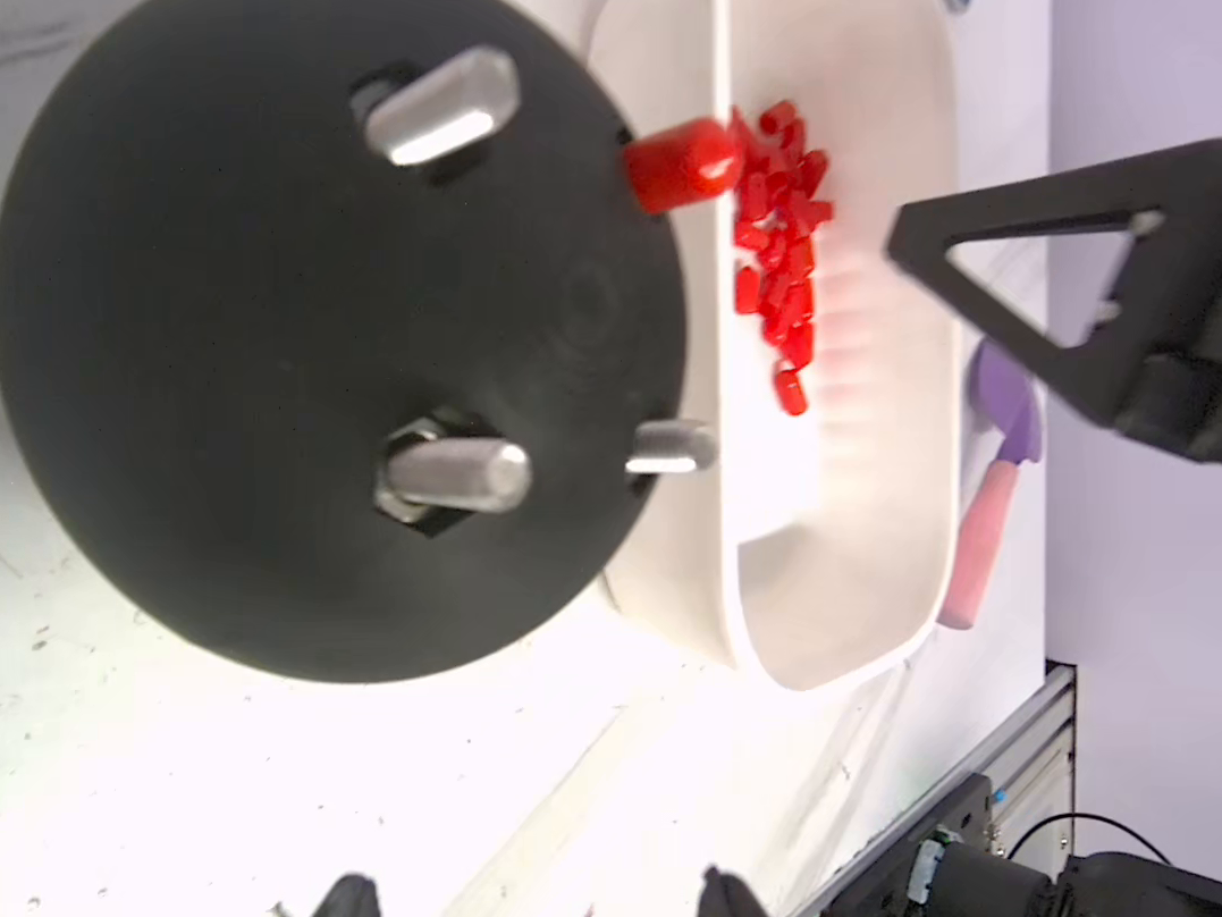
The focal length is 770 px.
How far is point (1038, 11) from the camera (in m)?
0.558
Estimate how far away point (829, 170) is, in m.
0.345
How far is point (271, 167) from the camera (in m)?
0.096
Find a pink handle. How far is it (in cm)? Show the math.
Location: (989, 506)
Opposite edges: (955, 628), (999, 461)
Span in pixels = √((999 - 955)² + (628 - 461)²) = 173 px
Physical span ≈ 10.4 cm
Depth = focal length · physical span / span in pixels = 770 · 10.4 / 173 = 46.3 cm
